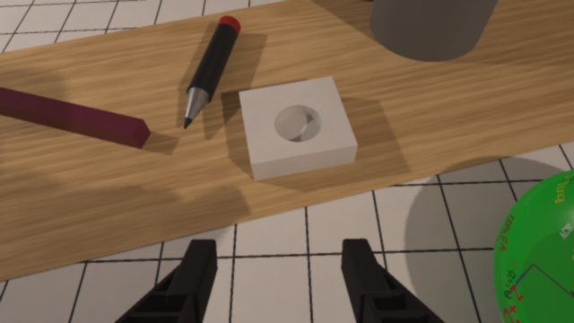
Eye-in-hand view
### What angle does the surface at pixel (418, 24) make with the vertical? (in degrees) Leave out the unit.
0

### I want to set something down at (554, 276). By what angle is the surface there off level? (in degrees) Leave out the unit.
0

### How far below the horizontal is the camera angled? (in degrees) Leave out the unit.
57

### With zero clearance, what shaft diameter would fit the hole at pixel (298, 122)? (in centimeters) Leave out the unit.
3.0

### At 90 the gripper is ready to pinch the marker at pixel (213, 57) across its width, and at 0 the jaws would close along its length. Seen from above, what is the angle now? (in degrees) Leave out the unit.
78

